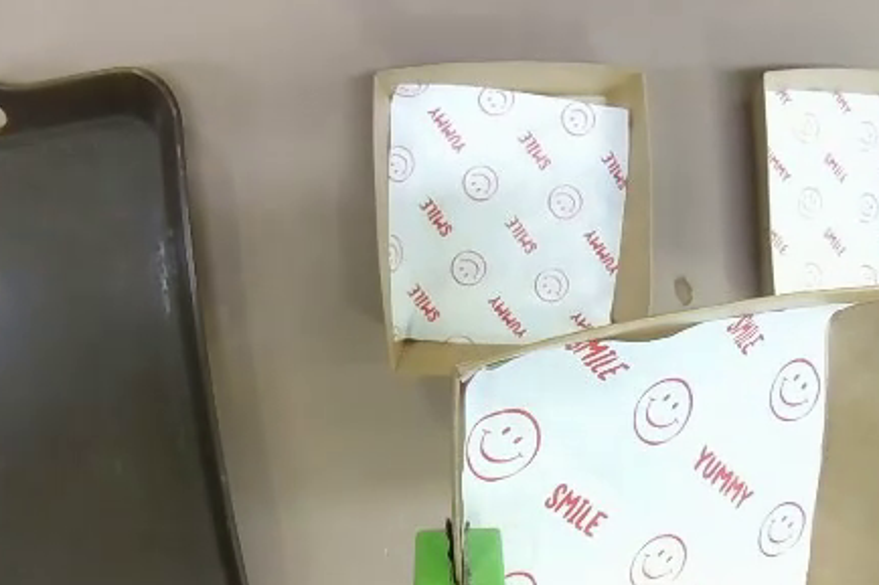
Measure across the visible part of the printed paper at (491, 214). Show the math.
Physical size ≈ 12.0 cm
Edges: (389, 211), (620, 220)
Size in pixels = √((620 - 389)² + (220 - 211)²) = 231 px
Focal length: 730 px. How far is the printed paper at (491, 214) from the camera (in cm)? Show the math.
Distance from the camera = focal length · physical size / size in pixels = 730 · 12.0 / 231 = 37.9 cm
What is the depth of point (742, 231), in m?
0.387
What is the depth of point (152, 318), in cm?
35.6
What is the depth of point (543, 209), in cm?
37.0
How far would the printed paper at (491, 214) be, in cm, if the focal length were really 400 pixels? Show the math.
Distance from the camera = focal length · physical size / size in pixels = 400 · 12.0 / 231 = 20.8 cm
